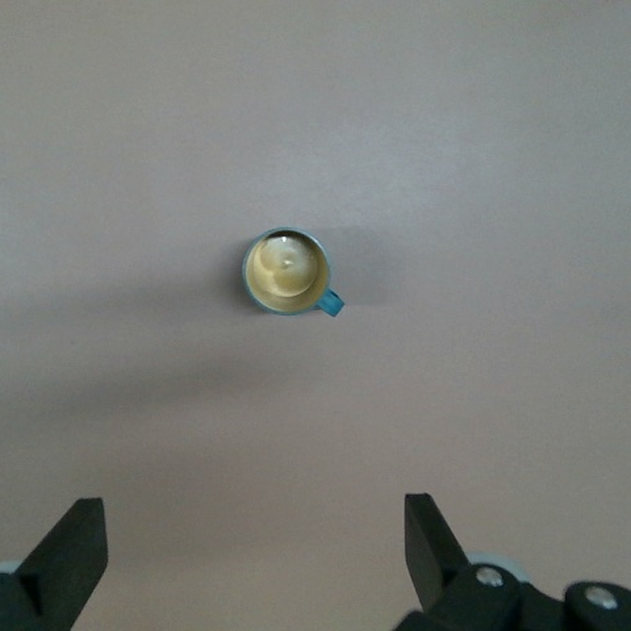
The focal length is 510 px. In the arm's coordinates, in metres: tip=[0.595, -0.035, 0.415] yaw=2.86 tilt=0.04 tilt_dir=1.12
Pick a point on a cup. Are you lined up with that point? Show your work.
Cup: pixel (285, 270)
Going straight down, the gripper lands at: (280, 312)
Offset right in the image ~ 0.006 m
Offset up in the image ~ 0.048 m
Image right, in the arm's axes = (cos(yaw), sin(yaw)) = (cos(2.86), sin(2.86)) = (-0.961, 0.278)
Image up, in the arm's axes = (-sin(yaw), cos(yaw)) = (-0.278, -0.961)
Move = offset right * image right + offset up * image up = 0.006 * (-0.961, 0.278) + 0.048 * (-0.278, -0.961) = (-0.019, -0.044) m
Target = tip + move = (0.595, -0.035) + (-0.019, -0.044) = (0.576, -0.079) m
Distance to move = sqrt((-0.019)**2 + (-0.044)**2) = 0.048 m
Lined up (within 0.02 m)? 0.048 >= 0.02, so no
